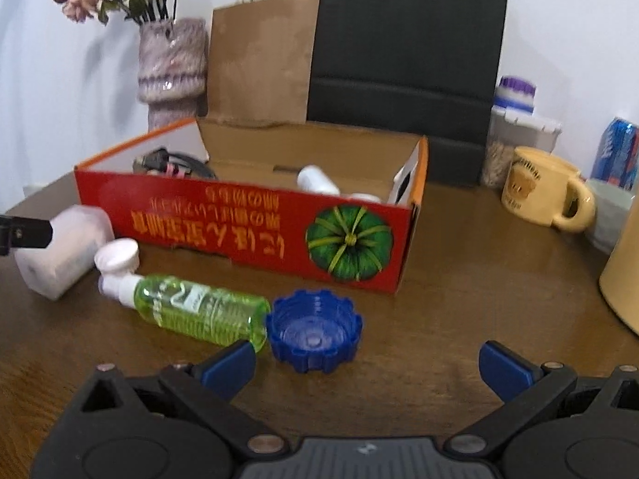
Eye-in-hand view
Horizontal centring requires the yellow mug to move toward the left.
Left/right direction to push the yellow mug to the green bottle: left.
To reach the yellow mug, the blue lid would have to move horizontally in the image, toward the right.
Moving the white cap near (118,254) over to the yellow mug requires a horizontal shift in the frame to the right.
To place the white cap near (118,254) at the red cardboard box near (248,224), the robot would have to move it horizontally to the right in the image.
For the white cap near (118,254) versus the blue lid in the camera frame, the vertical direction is up.
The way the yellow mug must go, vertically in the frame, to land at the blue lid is down.
